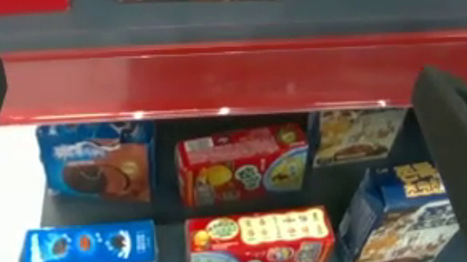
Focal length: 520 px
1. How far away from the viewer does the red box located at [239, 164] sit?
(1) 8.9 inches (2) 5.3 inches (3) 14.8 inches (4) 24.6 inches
4
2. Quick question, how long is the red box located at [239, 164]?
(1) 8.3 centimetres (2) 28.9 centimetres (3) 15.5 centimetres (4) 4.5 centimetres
3
